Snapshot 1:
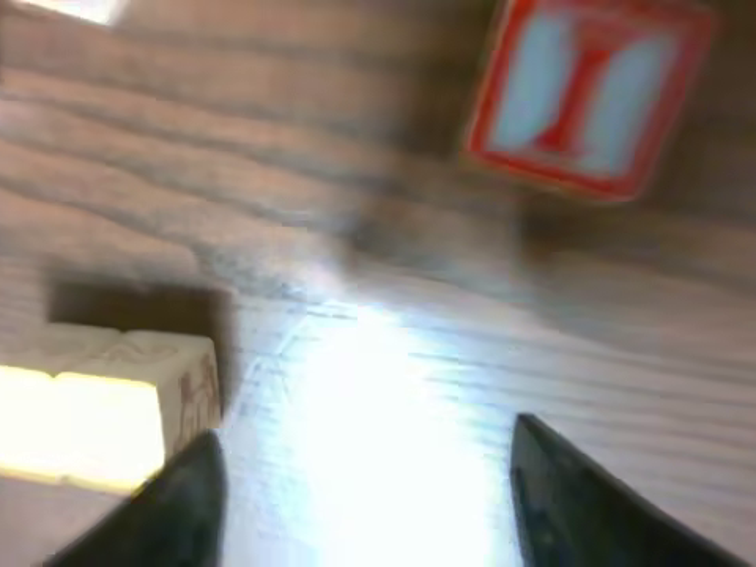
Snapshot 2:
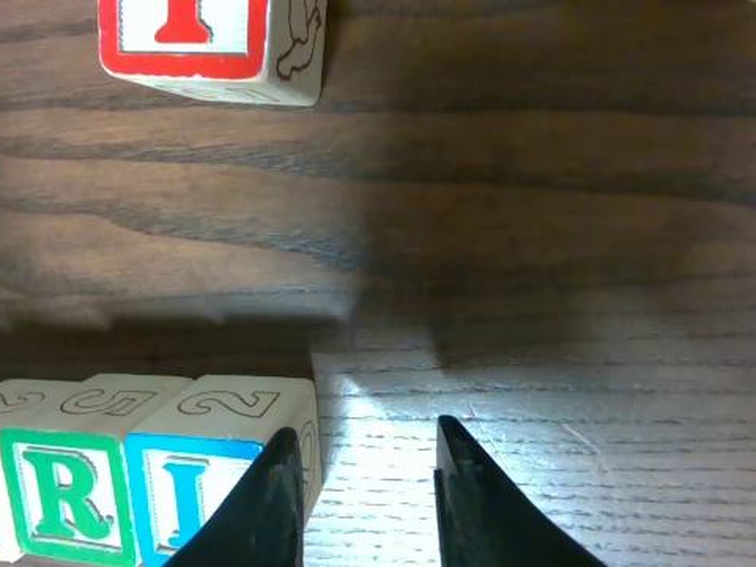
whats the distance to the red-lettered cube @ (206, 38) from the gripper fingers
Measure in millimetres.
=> 77
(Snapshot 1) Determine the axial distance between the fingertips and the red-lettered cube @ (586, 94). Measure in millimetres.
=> 16
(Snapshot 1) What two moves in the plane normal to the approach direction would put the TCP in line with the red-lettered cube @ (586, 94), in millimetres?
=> right 38 and up 64
